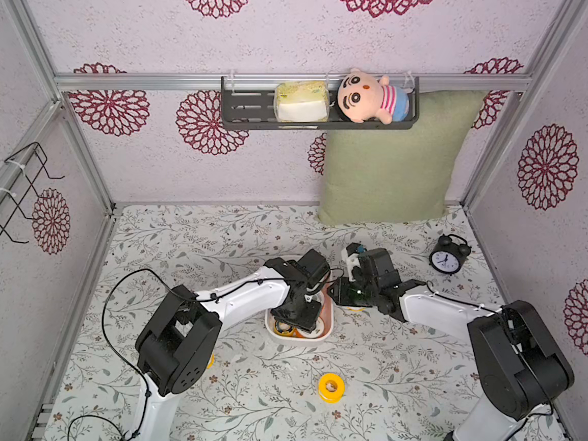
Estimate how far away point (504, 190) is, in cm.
110.9
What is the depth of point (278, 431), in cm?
81.0
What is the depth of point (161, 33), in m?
0.876
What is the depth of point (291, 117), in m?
0.921
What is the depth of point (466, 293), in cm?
102.8
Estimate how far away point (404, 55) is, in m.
0.934
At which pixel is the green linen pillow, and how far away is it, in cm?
(368, 175), 103.5 cm
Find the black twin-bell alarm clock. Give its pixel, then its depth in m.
(446, 256), 1.033 m
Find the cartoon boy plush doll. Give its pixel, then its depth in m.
(363, 97), 0.861 m
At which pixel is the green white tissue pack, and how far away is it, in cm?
(297, 102), 91.3 cm
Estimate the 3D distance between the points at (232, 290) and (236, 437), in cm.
40.5
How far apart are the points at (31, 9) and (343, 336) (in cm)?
103.8
